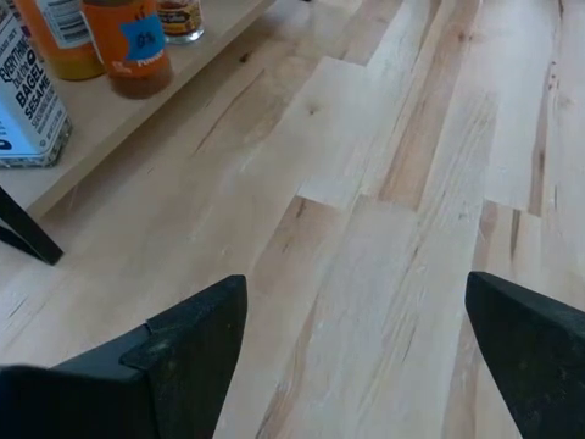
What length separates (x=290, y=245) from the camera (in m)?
0.265

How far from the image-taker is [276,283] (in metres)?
0.248

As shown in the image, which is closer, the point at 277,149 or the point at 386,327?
the point at 386,327

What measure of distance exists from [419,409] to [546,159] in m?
0.237

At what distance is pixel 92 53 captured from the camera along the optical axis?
28.0 cm

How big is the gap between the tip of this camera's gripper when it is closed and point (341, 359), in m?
0.127

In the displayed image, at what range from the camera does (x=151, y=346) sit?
0.217 ft

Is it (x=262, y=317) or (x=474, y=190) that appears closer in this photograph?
(x=262, y=317)

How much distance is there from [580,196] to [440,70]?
0.180 m

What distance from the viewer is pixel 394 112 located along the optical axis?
348 millimetres

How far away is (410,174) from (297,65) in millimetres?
167

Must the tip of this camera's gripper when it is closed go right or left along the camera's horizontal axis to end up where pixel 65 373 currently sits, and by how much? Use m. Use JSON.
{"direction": "left", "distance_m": 0.041}

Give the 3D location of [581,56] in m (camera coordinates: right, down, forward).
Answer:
(0.314, -0.177, 0.408)

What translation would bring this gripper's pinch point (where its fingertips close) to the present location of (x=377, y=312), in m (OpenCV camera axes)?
(0.035, 0.036, 0.128)

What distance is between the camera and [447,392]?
0.209 m

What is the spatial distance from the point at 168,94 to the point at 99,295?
0.152 m

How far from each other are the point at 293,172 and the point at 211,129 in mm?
82

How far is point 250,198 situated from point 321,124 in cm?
9.8

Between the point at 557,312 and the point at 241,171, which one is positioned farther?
the point at 241,171

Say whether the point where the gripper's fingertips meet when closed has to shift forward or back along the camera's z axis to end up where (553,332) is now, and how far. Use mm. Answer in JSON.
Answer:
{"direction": "back", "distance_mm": 40}

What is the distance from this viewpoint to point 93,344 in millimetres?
225

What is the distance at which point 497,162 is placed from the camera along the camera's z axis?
31.2 centimetres

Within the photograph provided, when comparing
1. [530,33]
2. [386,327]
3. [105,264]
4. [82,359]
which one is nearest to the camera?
[82,359]

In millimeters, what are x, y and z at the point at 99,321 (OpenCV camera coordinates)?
(-111, 59, 233)

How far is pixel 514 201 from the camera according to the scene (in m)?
0.288

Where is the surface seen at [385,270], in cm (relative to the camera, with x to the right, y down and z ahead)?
(6.1, 3.3, 25.4)

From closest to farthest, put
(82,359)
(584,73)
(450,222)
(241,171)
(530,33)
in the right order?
(82,359) → (450,222) → (241,171) → (584,73) → (530,33)
